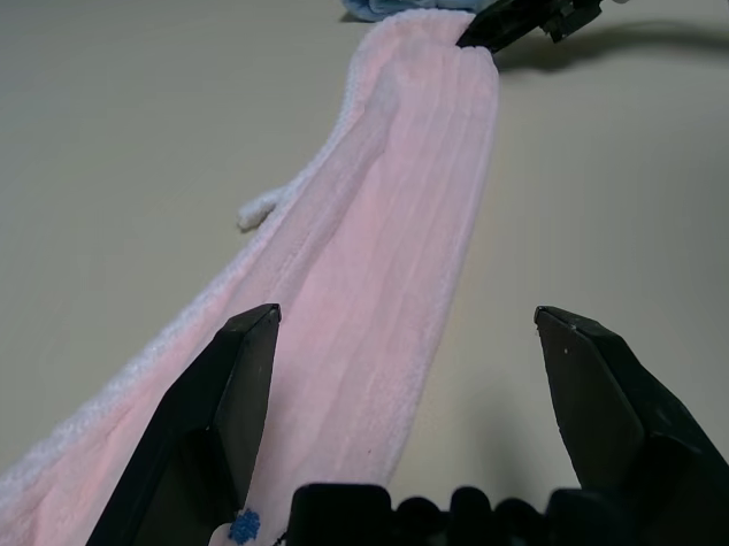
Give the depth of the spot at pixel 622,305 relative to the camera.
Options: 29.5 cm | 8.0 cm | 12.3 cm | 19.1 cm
19.1 cm
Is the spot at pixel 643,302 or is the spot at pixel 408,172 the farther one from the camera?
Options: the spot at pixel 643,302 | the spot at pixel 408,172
the spot at pixel 408,172
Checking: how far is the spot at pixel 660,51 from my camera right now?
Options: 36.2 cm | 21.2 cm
36.2 cm
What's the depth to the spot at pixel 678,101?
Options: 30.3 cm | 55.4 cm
30.3 cm
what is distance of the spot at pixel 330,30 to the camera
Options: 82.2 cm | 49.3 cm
49.3 cm
